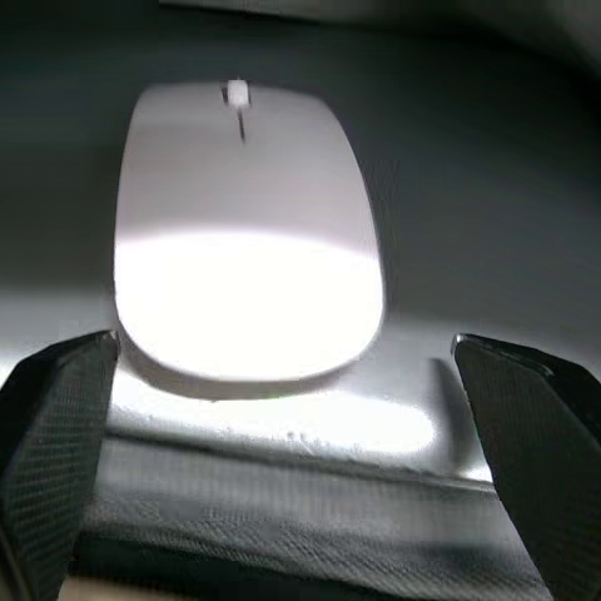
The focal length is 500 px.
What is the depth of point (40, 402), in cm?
6.7
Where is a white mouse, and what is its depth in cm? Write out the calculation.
Location: (244, 232)
Edges: (115, 237), (377, 237)
Size in pixels = 377 - 115 = 262 px
True size ≈ 5.6 cm
Distance from the camera = focal length * true size / size in pixels = 500 * 5.6 / 262 = 10.7 cm
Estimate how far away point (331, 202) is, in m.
0.111
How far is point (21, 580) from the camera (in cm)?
6.0
